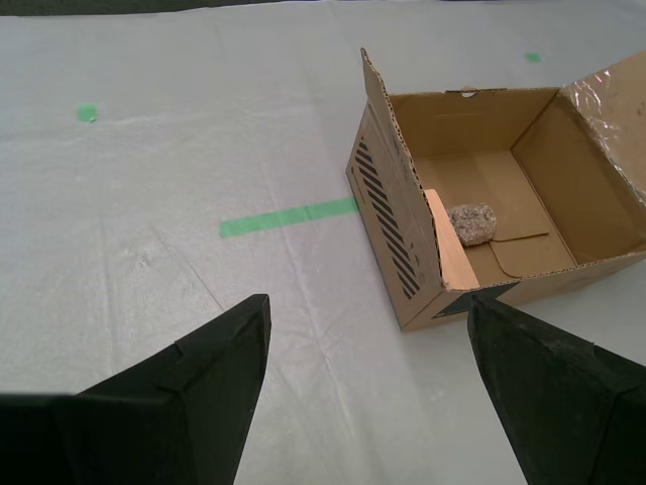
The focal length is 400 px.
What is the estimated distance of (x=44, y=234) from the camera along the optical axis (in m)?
0.36

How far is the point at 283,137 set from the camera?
47.5 cm

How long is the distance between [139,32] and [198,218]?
0.30 meters

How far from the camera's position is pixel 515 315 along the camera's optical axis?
89mm

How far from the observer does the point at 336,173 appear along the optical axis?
462mm

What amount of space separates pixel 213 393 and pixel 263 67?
53.4 centimetres

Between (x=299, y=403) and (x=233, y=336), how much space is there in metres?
0.28

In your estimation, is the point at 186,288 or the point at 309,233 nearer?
the point at 186,288

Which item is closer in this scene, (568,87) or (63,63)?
(568,87)

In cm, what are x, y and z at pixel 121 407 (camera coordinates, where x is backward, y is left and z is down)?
(-4.4, 2.4, 1.8)

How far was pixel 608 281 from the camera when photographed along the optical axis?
0.45m

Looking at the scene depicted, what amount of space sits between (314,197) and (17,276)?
0.28m

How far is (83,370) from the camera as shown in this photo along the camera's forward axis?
0.31 m

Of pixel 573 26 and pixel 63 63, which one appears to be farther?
pixel 573 26

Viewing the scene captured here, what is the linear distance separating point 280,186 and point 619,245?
35.8cm

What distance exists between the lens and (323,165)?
46.5 cm

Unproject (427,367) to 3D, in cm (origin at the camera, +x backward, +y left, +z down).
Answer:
(-37.2, -8.9, 11.3)

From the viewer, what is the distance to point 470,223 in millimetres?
423

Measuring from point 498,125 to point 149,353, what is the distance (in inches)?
17.29

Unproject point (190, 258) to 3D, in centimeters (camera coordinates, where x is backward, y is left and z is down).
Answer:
(-38.0, 13.6, 1.1)

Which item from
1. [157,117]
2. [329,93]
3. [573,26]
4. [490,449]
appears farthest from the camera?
[573,26]

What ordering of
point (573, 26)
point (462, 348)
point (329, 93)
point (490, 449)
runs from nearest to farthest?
1. point (490, 449)
2. point (462, 348)
3. point (329, 93)
4. point (573, 26)

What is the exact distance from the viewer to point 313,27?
0.59 metres
